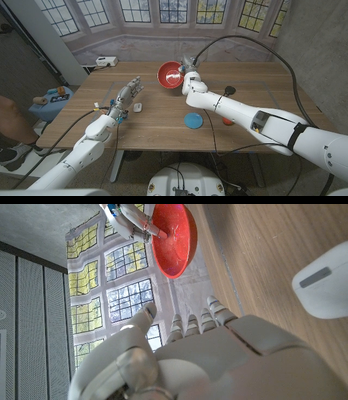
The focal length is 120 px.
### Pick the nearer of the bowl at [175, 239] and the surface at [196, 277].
bowl at [175, 239]

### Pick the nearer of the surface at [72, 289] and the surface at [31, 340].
surface at [72, 289]

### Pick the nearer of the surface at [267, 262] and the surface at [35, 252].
surface at [267, 262]

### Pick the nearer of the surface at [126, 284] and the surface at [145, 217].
surface at [145, 217]

